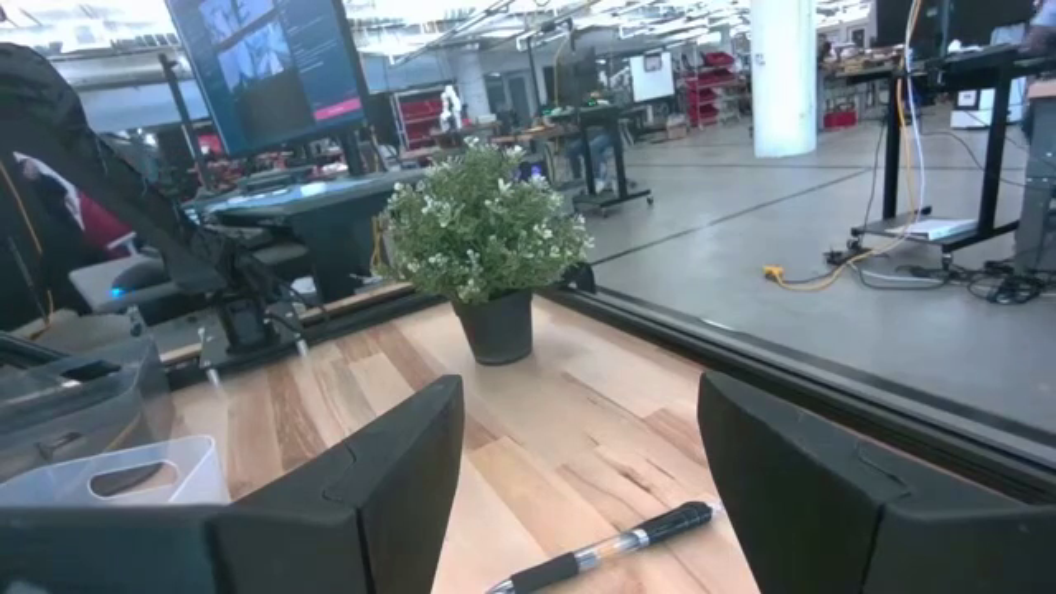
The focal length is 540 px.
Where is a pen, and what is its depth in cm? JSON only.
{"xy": [690, 517], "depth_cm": 31.1}
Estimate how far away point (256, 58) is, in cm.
113.0
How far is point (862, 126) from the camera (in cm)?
566.7
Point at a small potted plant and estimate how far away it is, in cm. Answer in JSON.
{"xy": [489, 241], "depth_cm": 46.8}
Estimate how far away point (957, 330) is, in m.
2.096
